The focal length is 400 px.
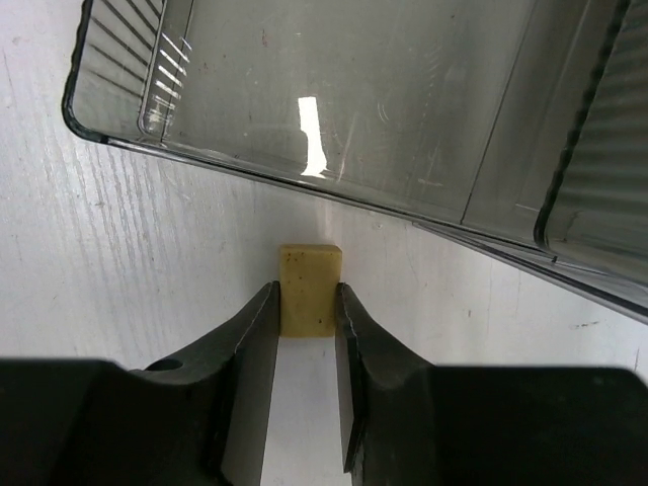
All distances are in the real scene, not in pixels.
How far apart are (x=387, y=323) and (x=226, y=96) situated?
0.104 meters

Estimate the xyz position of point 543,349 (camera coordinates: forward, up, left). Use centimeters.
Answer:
(18.0, -4.6, -10.0)

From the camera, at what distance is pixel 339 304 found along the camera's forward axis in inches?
4.79

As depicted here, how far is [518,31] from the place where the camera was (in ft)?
0.475

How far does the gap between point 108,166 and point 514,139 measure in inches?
5.83

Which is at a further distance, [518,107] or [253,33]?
[518,107]

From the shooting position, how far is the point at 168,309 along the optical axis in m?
0.144

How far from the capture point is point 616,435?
3.0cm

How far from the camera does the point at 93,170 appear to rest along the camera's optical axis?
0.129m

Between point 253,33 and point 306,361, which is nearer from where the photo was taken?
point 253,33

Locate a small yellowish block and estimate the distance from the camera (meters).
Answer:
(311, 289), 0.140 meters

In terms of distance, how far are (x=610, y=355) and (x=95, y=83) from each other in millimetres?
242

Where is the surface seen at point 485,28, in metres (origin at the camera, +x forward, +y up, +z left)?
(0.142, 0.080, -0.058)

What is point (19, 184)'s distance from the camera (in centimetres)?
12.6

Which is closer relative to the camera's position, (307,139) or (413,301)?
(307,139)

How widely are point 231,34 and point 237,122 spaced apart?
0.027 meters

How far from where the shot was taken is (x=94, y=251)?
0.135m

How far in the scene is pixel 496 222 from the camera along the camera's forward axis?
0.160m

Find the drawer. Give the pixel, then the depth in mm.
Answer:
(354, 101), 140 mm
